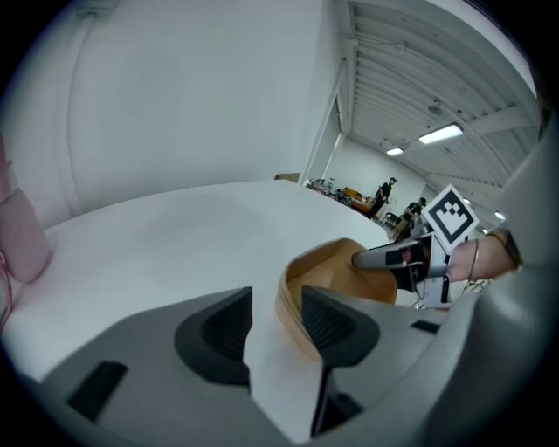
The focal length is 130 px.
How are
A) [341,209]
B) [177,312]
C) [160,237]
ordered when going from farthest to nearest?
[341,209], [160,237], [177,312]

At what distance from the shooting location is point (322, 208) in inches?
19.87

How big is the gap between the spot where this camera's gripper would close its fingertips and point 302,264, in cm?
4.5

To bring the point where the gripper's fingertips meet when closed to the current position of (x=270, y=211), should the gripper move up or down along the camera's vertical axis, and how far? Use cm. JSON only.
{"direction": "up", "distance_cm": 8.5}

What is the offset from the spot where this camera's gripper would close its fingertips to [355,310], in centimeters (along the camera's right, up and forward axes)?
(3.0, 1.1, -5.8)

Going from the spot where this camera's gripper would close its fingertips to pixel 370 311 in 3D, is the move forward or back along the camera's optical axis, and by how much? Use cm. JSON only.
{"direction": "back", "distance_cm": 6.2}

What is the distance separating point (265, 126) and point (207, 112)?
14.58 inches

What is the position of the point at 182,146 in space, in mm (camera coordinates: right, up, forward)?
(-307, 249, 333)

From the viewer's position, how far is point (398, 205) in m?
4.031

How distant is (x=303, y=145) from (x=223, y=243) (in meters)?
1.377

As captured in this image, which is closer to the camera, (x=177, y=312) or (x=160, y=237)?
(x=177, y=312)

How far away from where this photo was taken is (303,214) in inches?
16.03

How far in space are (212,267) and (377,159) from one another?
6.054 meters

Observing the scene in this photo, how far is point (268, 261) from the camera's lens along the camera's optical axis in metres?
0.212

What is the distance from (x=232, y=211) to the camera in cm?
30.9

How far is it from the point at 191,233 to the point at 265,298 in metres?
0.169

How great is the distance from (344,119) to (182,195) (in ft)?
15.565

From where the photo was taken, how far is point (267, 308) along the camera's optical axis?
0.481ft

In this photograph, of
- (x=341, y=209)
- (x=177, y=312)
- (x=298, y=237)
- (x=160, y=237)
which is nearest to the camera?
(x=177, y=312)

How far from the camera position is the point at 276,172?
3.318 ft

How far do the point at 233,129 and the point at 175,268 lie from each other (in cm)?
56.4

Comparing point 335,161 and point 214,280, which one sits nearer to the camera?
point 214,280

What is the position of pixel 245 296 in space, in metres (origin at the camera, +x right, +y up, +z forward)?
(-0.022, -0.050, 0.082)

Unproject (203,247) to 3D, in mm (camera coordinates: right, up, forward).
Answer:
(-121, -40, 195)

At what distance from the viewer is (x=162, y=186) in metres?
0.334

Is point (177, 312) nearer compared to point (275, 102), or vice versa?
point (177, 312)

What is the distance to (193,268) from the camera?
0.522ft
